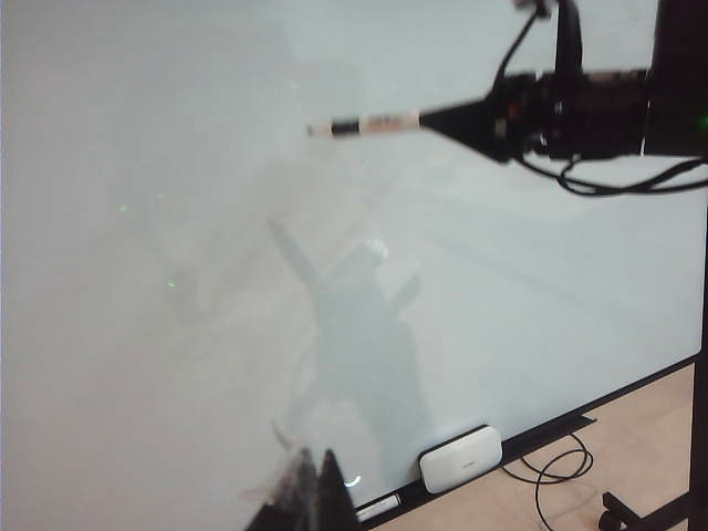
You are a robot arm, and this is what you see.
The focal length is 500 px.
Which direction, left or right, aligns the end effector with the marker at 409,121?
Answer: Right.
Distance from the jaw tips to the marker at 409,121 along the approach axis (centimetres)?
Answer: Roughly 35.6 cm.
